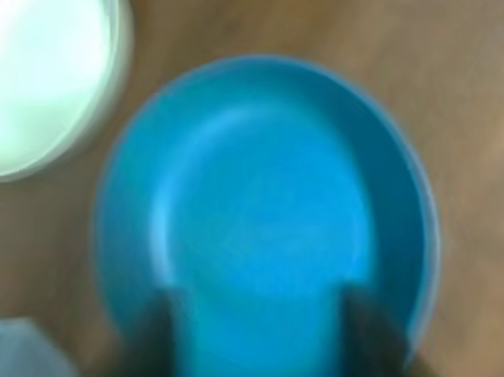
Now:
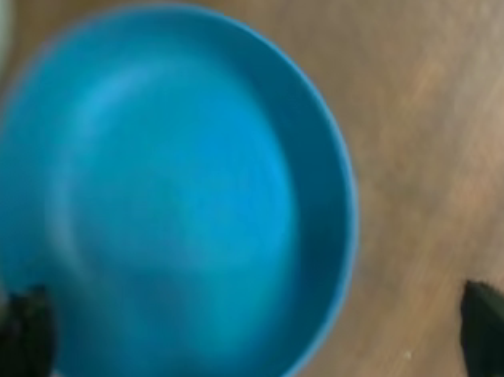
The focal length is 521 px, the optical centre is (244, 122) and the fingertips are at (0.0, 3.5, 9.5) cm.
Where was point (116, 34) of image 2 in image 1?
[227, 80]
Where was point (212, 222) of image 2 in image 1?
[293, 256]
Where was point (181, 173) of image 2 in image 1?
[269, 209]
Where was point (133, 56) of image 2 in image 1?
[236, 103]
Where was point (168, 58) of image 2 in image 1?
[267, 106]
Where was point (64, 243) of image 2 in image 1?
[163, 262]
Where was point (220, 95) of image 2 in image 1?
[311, 141]
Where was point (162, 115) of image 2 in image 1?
[257, 156]
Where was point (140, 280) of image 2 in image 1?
[226, 298]
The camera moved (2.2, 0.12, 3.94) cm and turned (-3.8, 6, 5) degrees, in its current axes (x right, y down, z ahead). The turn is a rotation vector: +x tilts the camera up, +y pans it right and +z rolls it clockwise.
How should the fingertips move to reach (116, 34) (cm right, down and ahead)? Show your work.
Same point in image 1: (227, 80)
Lens distortion: small
With the camera's turn undone = (227, 80) rotated by (3.8, -6, -5) degrees = (167, 49)
Shift in x = 167 - 116 = 51 px
Pixels from centre = 167 - 244 = -77 px
Depth = (focal length · move right - pixels from centre · move ahead) / shift = (521 · 2.2 - (-77) · 3.94) / 51 = (1146.2 - (-303.38)) / 51 = 1449.58 / 51 = 28.4 cm
Right of the camera = (x - centre x) · depth / focal length = (116 - 244) · 28.4 / 521 = -7.0 cm
Down from the camera = (y - centre y) · depth / focal length = (34 - 122) · 28.4 / 521 = -4.8 cm
Offset = (right, down, depth) - fingertips = (-7.0, -4.8, 28.4) - (0.0, 3.5, 9.5) = (-7.0, -8.3, 18.9) cm
If I closed now, would that point be between the fingertips? no
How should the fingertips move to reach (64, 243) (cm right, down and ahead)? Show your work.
Same point in image 1: (163, 262)
Lens distortion: small
With the camera's turn undone = (163, 262) rotated by (3.8, -6, -5) degrees = (119, 237)
Shift in x = 119 - 64 = 55 px
Pixels from centre = 119 - 244 = -125 px
Depth = (focal length · move right - pixels from centre · move ahead) / shift = (521 · 2.2 - (-125) · 3.94) / 55 = (1146.2 - (-492.5)) / 55 = 1638.7 / 55 = 29.8 cm
Right of the camera = (x - centre x) · depth / focal length = (64 - 244) · 29.8 / 521 = -10.3 cm
Down from the camera = (y - centre y) · depth / focal length = (243 - 122) · 29.8 / 521 = 6.9 cm
Offset = (right, down, depth) - fingertips = (-10.3, 6.9, 29.8) - (0.0, 3.5, 9.5) = (-10.3, 3.4, 20.3) cm
If I closed now, would that point be between the fingertips? no
